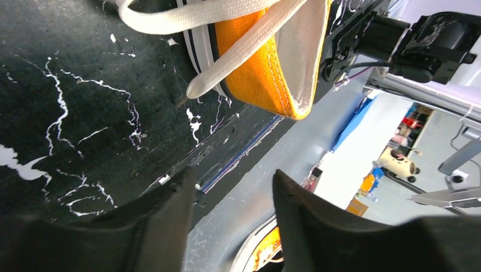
What's the approach-axis offset to the shoe at pixel [257, 65] from the fingertips? Answer: 3.1 centimeters
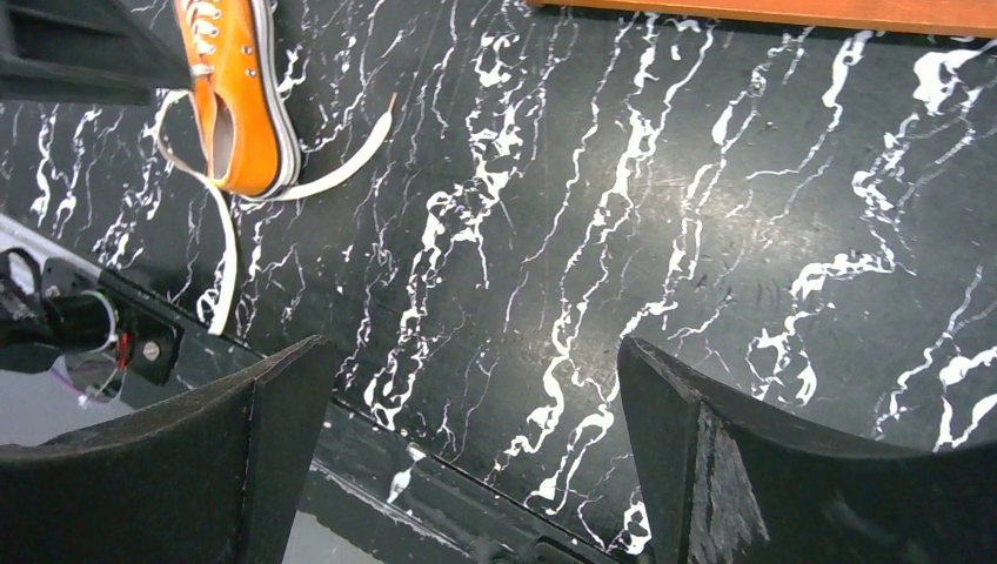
What's the approach-axis offset to the shoe at pixel [226, 26] from the fingertips? Answer: 35.8 centimeters
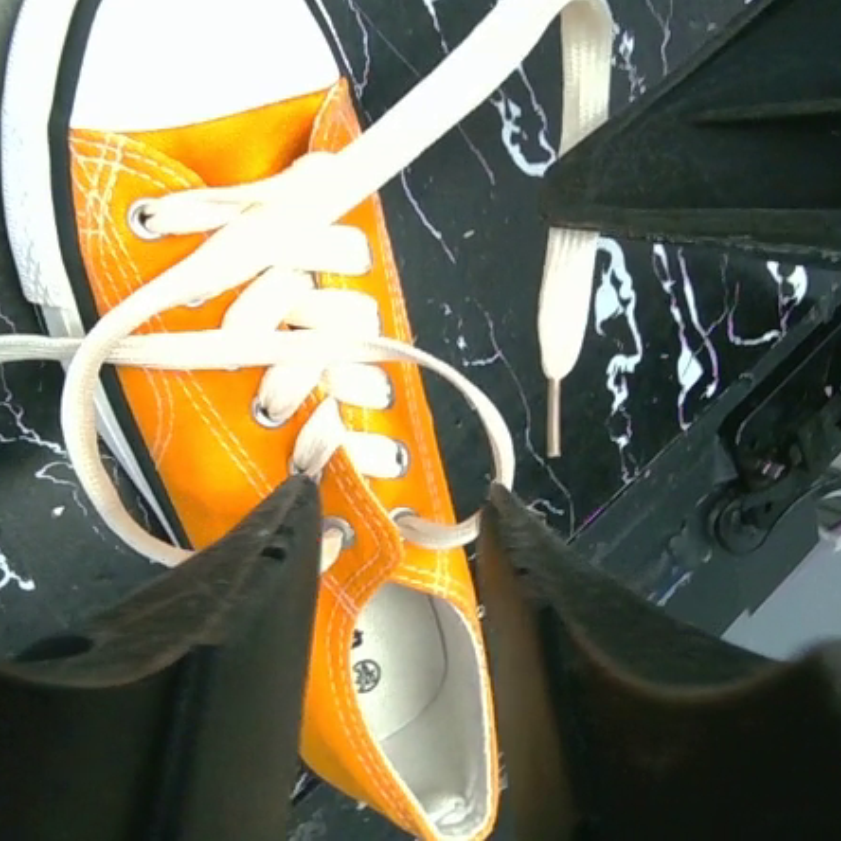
What's the approach-axis offset to the shoe at pixel [196, 169] from the fingertips? Answer: 6.7 centimeters
